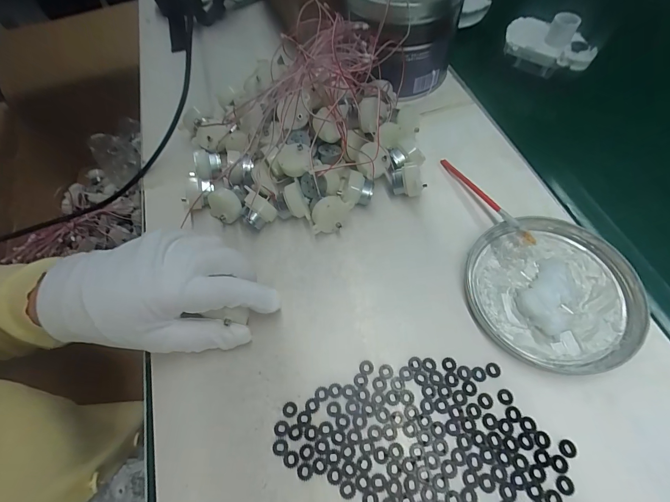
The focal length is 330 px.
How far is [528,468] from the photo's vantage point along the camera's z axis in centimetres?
21.5

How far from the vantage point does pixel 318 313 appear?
27.3 cm

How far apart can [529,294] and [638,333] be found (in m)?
0.08

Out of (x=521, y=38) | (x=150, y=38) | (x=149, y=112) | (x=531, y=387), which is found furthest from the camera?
(x=149, y=112)

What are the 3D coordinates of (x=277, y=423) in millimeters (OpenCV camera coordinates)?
(-41, 123, 235)

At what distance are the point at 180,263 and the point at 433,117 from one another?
0.32 meters

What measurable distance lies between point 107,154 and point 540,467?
2.262ft

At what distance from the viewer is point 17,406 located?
0.21 metres

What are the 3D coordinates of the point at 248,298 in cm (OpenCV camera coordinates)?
(-6.4, 3.5, 24.5)

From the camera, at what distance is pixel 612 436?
0.724ft

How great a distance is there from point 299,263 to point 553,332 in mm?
209

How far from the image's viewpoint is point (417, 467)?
0.22 metres

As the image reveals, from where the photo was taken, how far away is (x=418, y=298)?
0.912 ft

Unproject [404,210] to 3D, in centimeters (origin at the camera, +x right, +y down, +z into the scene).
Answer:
(6.8, -3.9, 31.9)

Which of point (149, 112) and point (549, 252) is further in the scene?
point (149, 112)

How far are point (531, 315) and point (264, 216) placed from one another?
0.24 metres

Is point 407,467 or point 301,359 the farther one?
point 301,359

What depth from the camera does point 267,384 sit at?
0.25 m

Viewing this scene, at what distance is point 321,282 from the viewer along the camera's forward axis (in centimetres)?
28.7

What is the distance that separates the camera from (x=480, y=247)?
11.56 inches

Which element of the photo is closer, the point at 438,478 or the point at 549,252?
the point at 438,478

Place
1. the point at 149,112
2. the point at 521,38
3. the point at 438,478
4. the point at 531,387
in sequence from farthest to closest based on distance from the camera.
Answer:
the point at 149,112
the point at 521,38
the point at 531,387
the point at 438,478

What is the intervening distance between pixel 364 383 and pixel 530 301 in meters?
0.15
